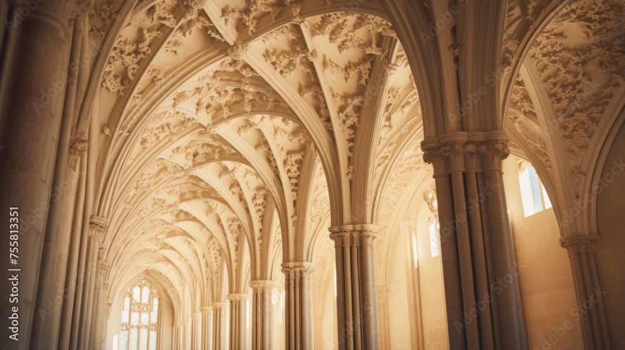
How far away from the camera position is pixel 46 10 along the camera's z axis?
12.1 ft

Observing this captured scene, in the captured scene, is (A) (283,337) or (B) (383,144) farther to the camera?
(A) (283,337)

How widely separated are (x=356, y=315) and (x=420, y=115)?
5.12 metres

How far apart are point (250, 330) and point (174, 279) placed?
10018mm

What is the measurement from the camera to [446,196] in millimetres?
7645

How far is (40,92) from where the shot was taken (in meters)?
3.58

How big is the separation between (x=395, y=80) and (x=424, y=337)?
9.92m

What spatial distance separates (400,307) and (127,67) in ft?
42.9

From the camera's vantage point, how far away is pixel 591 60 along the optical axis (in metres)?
11.3

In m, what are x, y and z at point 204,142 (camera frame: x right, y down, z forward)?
(-3.23, -0.98, 16.83)

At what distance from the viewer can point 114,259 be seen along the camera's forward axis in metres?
24.6

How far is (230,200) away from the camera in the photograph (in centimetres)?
1977

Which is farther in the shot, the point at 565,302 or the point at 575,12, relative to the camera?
the point at 565,302

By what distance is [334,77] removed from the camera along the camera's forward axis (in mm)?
12766

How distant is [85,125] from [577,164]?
33.8ft

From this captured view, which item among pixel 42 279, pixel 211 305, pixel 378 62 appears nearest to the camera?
pixel 42 279

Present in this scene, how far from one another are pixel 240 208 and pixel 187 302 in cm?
2096

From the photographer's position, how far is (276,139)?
16.0 m

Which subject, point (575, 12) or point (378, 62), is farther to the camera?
point (378, 62)

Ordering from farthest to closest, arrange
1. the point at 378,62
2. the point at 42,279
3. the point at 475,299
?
the point at 378,62
the point at 475,299
the point at 42,279

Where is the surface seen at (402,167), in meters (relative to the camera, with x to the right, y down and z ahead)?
(2.93, -0.23, 18.23)

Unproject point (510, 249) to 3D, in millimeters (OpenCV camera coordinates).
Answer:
(2550, 952, 7223)

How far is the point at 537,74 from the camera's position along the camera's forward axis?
11805 mm
